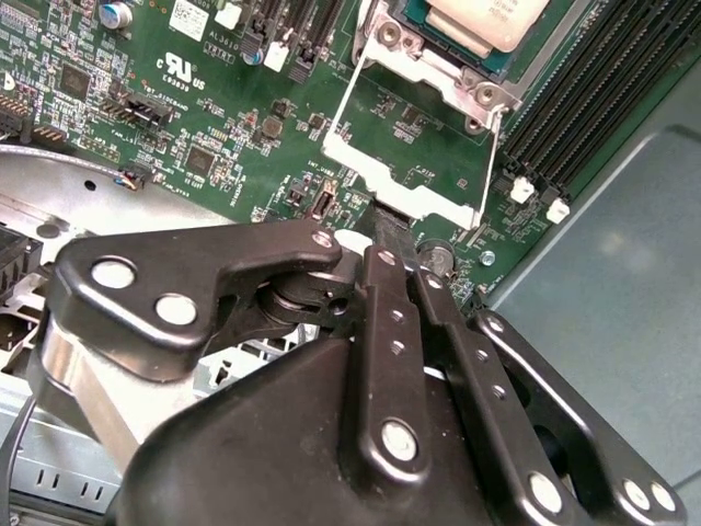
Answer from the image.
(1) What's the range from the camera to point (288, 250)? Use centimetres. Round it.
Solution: 10
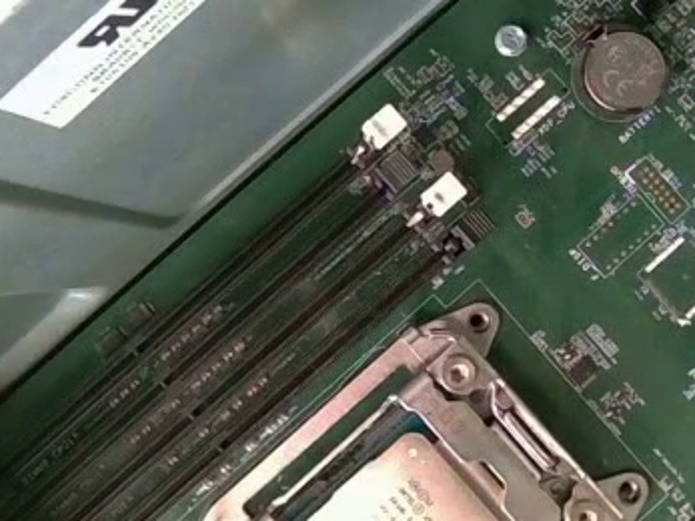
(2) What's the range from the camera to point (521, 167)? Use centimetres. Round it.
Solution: 19
